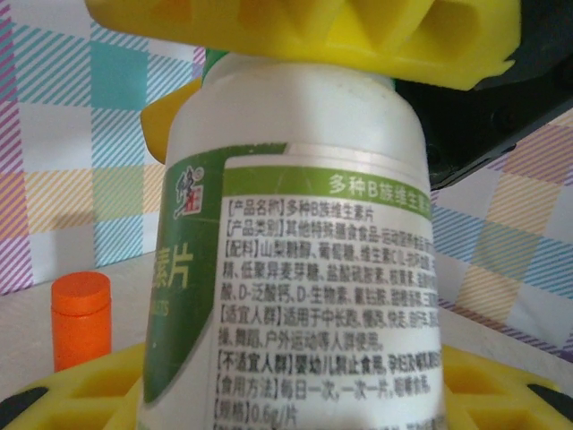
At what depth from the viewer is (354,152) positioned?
0.178 ft

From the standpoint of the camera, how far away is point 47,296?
478 mm

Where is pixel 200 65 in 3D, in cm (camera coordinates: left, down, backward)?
(14.4, -27.0, -62.8)

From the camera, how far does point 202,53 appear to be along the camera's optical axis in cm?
62.2

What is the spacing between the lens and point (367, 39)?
53mm

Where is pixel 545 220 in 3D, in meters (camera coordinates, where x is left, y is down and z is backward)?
(-0.436, 0.008, -0.574)

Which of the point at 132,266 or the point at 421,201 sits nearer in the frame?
the point at 421,201

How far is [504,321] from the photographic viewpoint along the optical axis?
0.631 meters

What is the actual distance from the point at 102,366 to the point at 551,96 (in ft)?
0.344

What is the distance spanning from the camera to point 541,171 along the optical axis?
0.567 meters

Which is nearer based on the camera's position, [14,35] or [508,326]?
[14,35]

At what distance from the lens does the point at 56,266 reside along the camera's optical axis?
51.9 cm

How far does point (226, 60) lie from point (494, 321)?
738 mm

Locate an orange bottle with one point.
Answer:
[81, 319]

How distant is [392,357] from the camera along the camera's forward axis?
0.054 m

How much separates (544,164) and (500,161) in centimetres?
6.1

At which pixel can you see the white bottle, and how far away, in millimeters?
(295, 251), 50 millimeters

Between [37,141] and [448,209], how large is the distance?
0.670 m

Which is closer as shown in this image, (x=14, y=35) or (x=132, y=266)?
(x=14, y=35)
